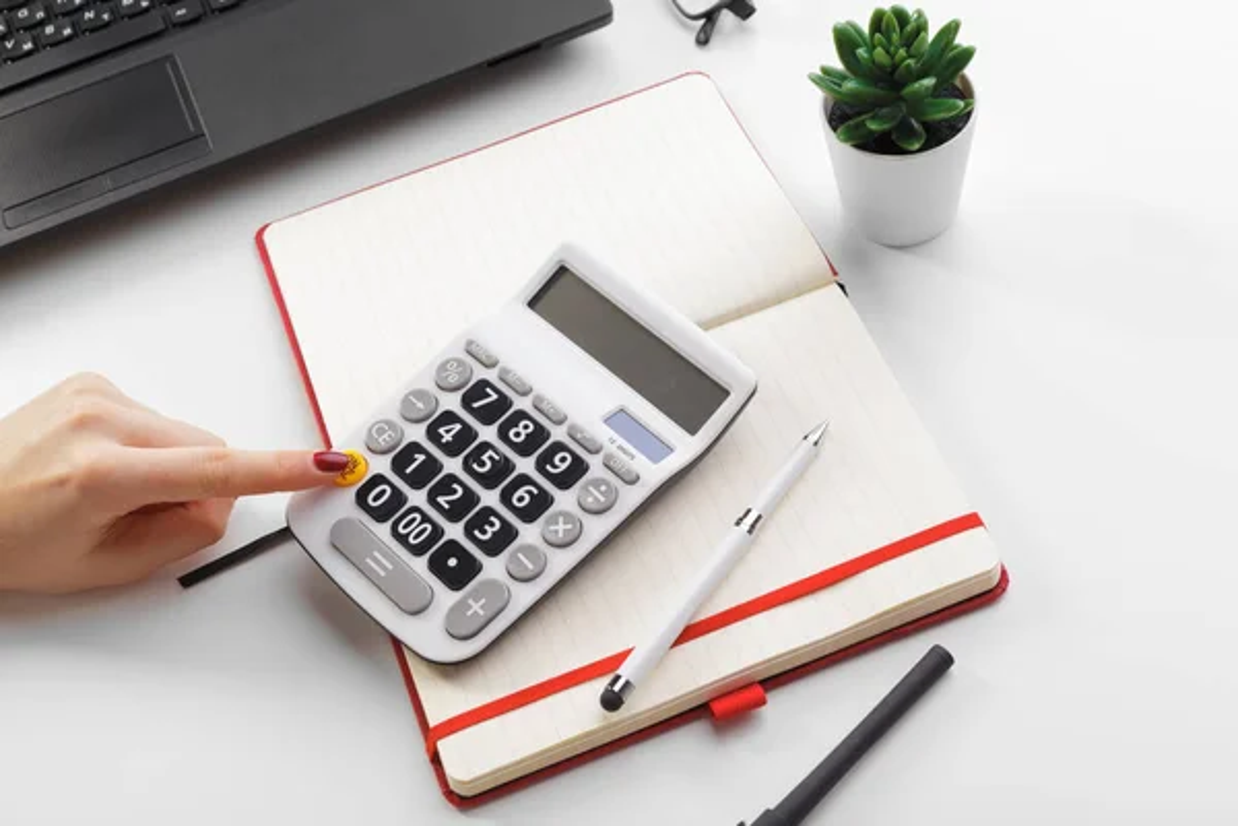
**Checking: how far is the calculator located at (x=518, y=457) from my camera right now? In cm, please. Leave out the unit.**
81.2

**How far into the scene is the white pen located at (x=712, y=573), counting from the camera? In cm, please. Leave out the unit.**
79.3

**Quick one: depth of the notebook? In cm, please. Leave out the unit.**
86.9

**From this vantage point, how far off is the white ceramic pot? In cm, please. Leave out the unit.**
85.3

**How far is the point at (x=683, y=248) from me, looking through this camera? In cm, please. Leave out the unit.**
88.4

